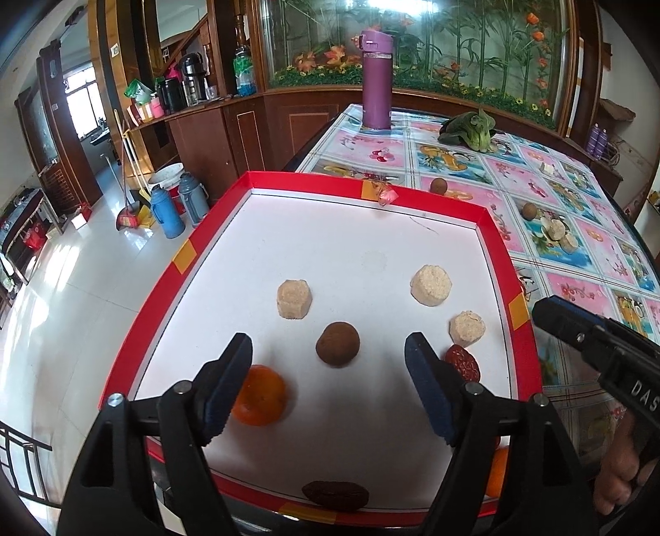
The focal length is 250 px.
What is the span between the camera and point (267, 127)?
1.271 m

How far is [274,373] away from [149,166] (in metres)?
2.062

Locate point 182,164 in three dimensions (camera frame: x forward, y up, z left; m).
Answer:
(1.424, 0.739, 0.997)

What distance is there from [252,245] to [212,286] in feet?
0.169

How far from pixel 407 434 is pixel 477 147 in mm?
500

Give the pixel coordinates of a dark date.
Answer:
(335, 496)

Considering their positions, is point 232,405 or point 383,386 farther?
point 383,386

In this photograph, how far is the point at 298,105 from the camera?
1142 millimetres

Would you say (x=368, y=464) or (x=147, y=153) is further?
(x=147, y=153)

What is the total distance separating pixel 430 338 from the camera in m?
0.156

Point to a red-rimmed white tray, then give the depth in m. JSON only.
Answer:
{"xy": [264, 178], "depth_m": 0.253}

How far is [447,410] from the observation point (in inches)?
2.51

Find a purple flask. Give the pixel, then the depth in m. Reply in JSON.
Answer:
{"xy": [375, 78], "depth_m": 0.386}

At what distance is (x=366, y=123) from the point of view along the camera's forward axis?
469mm

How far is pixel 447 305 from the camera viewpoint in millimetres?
175

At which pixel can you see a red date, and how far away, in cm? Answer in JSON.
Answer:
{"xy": [462, 361], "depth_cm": 13.0}

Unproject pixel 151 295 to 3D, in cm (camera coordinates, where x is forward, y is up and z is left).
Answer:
(14.5, -1.6, 12.2)

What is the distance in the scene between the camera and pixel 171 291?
0.165m

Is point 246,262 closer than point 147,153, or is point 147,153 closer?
point 246,262

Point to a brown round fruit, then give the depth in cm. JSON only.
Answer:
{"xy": [338, 344], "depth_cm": 13.5}

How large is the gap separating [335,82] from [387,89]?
898 millimetres

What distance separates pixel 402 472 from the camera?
0.101 metres

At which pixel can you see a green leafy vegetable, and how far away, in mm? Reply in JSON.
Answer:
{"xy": [470, 129], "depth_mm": 372}
